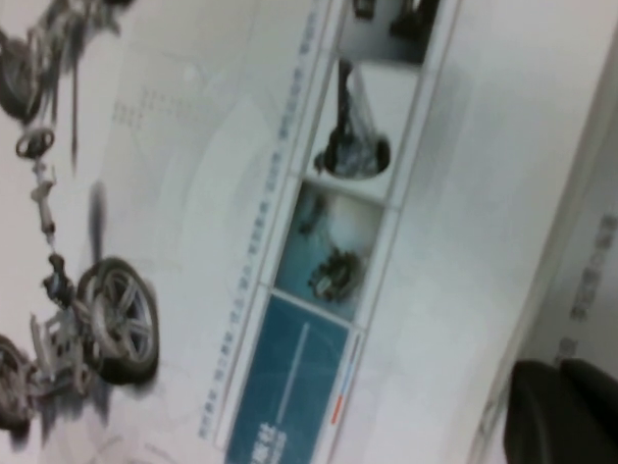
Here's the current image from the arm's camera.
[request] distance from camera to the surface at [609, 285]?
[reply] 0.127 m
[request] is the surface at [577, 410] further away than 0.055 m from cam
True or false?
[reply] True
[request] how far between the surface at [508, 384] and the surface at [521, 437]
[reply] 0.020 m
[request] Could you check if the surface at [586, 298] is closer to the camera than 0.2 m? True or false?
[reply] True
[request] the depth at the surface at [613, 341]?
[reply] 0.127 m
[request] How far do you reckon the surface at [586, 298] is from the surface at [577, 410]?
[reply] 0.041 m
